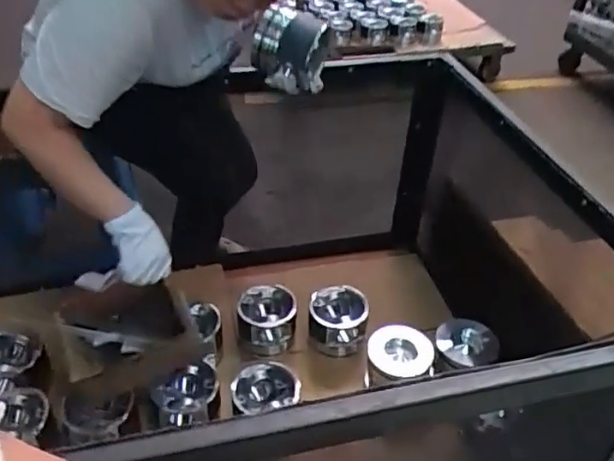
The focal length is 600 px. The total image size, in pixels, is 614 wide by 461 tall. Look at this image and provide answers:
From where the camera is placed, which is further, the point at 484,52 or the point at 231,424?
the point at 484,52

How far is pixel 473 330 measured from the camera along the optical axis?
110.1 cm

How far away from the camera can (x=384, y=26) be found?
2562 mm

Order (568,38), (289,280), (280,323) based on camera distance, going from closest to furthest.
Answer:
(280,323) < (289,280) < (568,38)

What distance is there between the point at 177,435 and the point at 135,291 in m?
0.504

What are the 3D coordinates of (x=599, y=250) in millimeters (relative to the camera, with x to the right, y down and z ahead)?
(805, 56, 1653)

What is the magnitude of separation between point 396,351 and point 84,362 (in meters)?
0.537

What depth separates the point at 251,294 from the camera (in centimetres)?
116.9

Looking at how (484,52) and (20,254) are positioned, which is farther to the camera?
(484,52)

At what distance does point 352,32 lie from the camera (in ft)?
8.029

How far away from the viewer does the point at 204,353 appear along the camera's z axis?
1.070 metres

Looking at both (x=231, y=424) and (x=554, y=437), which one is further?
(x=554, y=437)

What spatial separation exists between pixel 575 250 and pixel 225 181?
102.3cm

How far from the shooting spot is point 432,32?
2394mm

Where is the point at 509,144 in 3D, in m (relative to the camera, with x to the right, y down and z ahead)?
(0.375, -0.159, 1.108)

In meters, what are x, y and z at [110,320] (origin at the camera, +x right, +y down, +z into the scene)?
(-0.333, 0.151, 1.014)

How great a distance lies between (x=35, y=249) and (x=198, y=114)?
76.2 cm

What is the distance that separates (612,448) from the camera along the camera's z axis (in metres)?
0.755

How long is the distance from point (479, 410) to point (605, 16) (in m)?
2.370

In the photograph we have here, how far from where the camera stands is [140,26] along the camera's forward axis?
91.4 cm

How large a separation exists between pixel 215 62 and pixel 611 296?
1333 millimetres

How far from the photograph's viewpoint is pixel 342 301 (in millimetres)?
1202

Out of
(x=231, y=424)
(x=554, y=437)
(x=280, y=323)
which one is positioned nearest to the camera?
(x=231, y=424)
